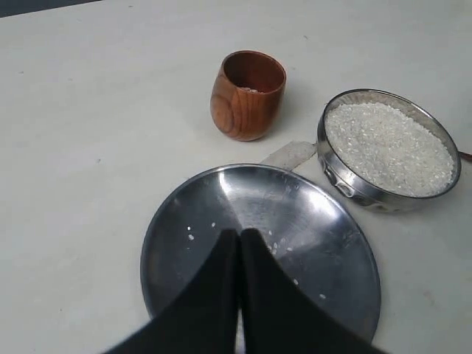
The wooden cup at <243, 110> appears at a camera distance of 353 mm.
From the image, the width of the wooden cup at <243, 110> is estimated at 67 mm.
